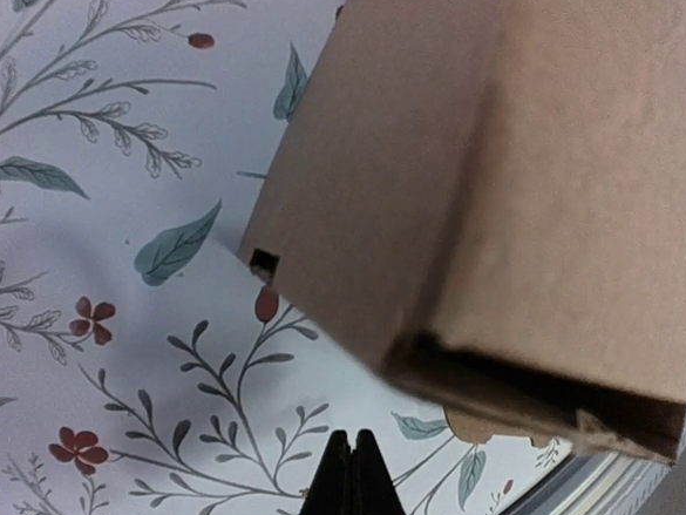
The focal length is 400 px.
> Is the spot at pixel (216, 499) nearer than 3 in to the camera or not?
No
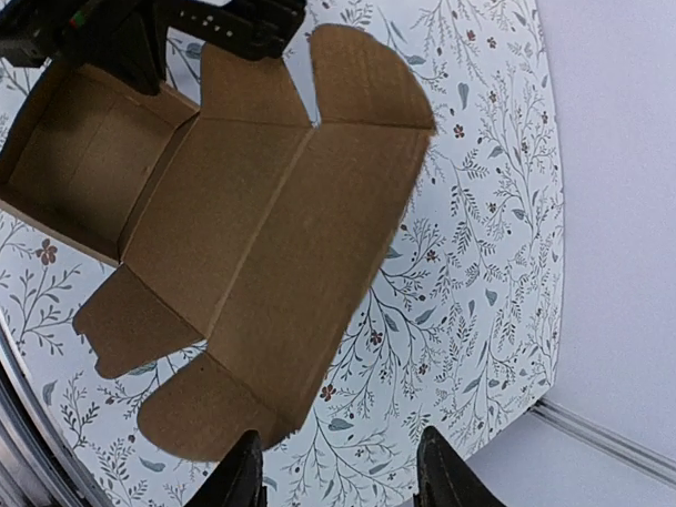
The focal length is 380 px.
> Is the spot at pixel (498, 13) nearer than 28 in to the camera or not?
Yes
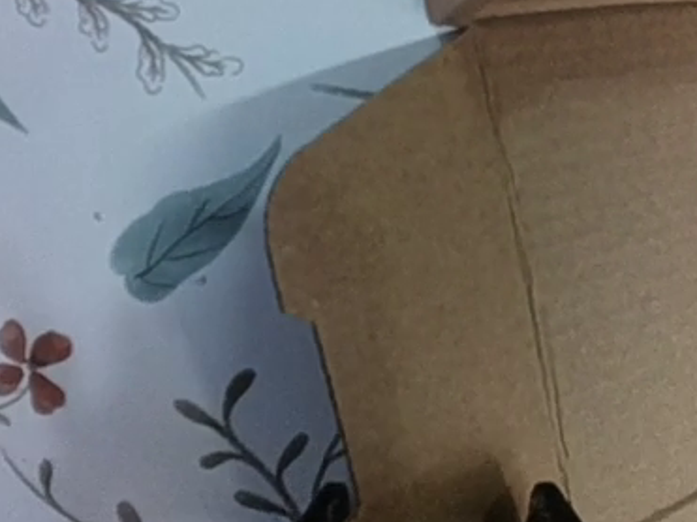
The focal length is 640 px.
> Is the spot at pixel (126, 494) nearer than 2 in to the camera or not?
No
